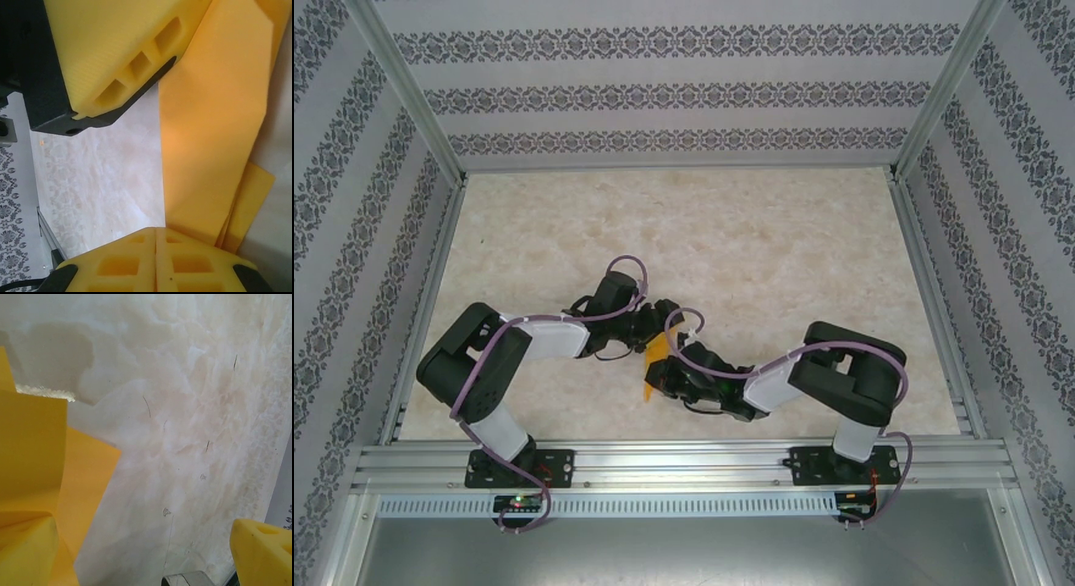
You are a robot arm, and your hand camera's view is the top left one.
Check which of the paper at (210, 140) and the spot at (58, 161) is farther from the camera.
That's the spot at (58, 161).
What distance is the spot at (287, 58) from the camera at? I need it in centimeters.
It's roughly 5.3 centimeters from the lens.
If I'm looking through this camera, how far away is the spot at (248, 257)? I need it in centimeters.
6.8 centimeters from the camera.
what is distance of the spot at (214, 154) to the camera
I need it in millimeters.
Roughly 64 millimeters from the viewpoint.
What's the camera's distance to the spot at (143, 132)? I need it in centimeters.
Around 11.1 centimeters.
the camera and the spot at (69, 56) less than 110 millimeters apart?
yep
